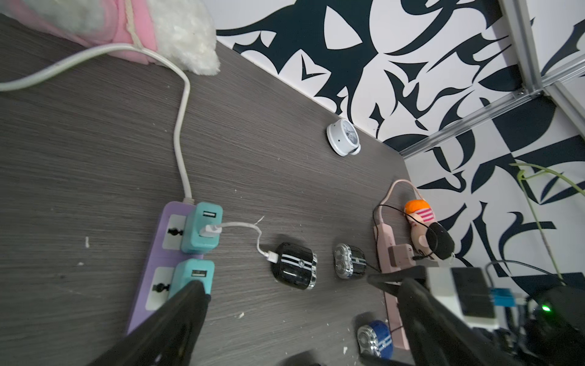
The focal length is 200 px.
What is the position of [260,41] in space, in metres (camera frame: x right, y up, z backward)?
(-0.084, 0.286, -0.461)

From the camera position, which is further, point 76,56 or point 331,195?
point 331,195

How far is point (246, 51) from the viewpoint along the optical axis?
47.4 centimetres

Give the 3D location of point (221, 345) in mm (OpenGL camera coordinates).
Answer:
(-86, -179, -230)

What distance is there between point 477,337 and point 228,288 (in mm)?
255

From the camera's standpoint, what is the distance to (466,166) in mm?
734

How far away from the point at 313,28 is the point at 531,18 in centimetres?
50.9

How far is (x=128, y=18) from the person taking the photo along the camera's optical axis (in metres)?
0.22

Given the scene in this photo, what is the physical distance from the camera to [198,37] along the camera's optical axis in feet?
0.89

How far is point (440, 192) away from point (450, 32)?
51.1 centimetres

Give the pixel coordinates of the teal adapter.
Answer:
(200, 224)

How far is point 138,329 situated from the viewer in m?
0.07

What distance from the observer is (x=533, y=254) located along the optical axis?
1.863 ft

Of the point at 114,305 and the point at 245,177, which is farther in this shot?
the point at 245,177

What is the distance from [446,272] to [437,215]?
68.7 centimetres

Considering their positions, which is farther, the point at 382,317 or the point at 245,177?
the point at 382,317

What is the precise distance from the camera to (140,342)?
6.6 cm

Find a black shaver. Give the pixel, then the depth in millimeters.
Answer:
(350, 262), 369 millimeters

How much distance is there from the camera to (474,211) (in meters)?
0.69
